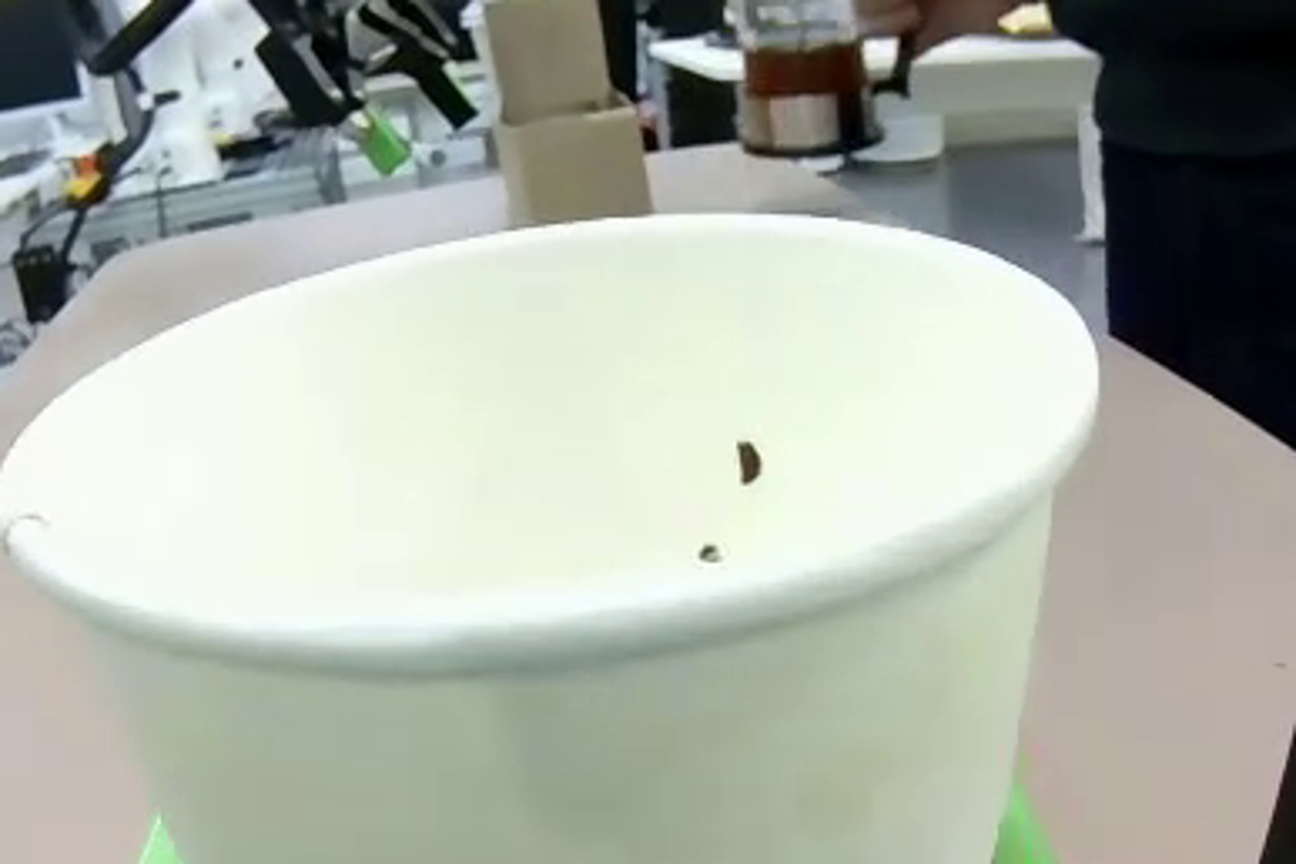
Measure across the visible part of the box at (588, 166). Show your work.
Physical size ≈ 9.0 cm
Edges: (508, 178), (644, 159)
Apparent size = √((644 - 508)² + (178 - 159)²) = 137 px
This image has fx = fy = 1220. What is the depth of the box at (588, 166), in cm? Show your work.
Distance = focal length × physical size / apparent size = 1220 × 9.0 / 137 = 80.1 cm
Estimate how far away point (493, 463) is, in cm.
13.9
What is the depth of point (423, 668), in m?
0.06
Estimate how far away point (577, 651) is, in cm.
6.3
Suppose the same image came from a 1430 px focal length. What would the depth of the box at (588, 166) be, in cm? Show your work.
Distance = focal length × physical size / apparent size = 1430 × 9.0 / 137 = 93.9 cm
